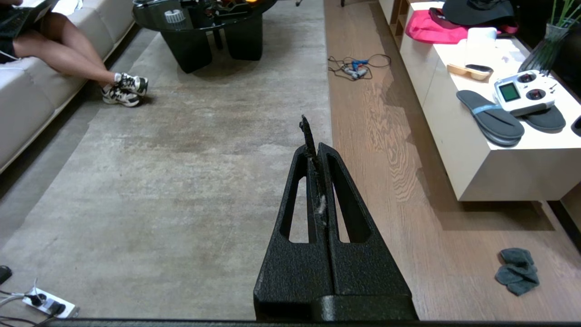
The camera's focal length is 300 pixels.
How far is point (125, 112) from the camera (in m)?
1.80
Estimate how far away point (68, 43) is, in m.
1.67
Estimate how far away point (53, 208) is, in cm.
136.7
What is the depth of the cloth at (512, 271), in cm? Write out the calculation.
Real span ≈ 13.4 cm
Edges: (496, 279), (533, 263)
Span in pixels = √((533 − 496)² + (279 − 263)²) = 40 px
Distance from the camera = focal length × real span ÷ span in pixels = 300 × 13.4 ÷ 40 = 100.5 cm
